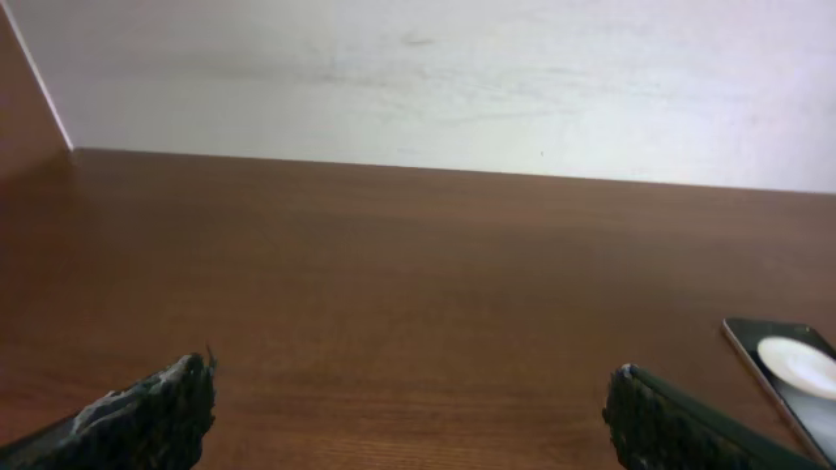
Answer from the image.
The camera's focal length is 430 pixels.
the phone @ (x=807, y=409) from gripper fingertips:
13 inches
